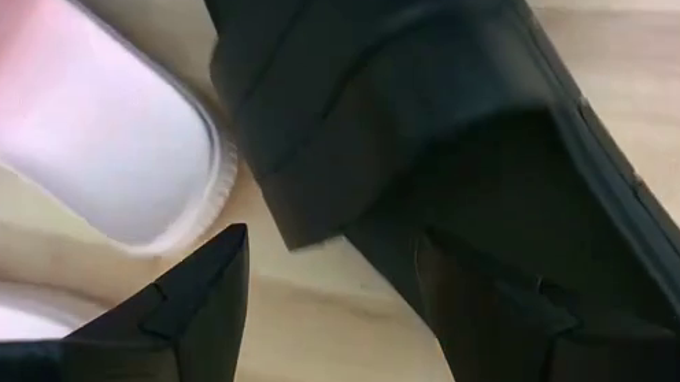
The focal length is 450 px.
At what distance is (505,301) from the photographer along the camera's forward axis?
0.07 metres

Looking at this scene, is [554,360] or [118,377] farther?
[554,360]

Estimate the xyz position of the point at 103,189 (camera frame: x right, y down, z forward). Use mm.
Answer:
(-121, -1, 219)

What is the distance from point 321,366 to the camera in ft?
0.68

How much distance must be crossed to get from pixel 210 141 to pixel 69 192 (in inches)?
3.11

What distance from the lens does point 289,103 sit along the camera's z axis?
126 millimetres

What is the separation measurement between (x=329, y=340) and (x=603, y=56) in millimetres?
166

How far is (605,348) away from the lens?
0.193 feet

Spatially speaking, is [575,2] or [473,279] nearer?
[473,279]

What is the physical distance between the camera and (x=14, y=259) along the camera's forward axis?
0.24m

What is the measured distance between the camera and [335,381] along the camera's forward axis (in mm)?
207

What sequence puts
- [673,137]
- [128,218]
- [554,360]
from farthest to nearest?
[128,218]
[673,137]
[554,360]

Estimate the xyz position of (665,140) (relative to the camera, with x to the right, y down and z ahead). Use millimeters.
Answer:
(125, -20, 183)

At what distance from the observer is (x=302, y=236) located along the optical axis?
0.14 meters

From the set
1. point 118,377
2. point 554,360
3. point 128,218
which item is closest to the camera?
point 118,377

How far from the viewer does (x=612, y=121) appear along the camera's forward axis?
0.609ft

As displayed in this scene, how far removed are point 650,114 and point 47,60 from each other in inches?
10.84

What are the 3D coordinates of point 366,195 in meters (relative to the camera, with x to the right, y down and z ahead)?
(0.006, 0.001, 0.114)

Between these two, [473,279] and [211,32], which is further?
[211,32]

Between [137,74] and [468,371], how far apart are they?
0.666 feet

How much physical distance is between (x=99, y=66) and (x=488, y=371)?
223mm

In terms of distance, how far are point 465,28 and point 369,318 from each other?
5.52 inches

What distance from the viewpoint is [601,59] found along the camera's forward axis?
185 mm
